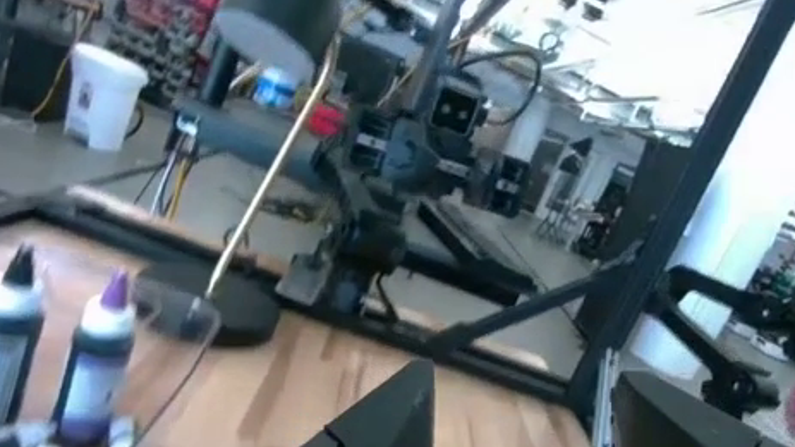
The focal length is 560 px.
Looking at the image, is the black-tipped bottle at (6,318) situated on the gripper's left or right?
Left!

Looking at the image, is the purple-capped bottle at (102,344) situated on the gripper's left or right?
Left!

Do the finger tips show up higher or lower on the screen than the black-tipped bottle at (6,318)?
Lower.

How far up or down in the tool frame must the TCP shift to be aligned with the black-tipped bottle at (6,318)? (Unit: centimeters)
Down: 7.1 cm.

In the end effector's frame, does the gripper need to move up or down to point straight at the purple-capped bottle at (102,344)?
Down.

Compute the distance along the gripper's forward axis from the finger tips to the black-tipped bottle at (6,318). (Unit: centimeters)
20.2 cm.

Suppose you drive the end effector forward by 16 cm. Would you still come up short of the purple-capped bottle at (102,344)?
yes

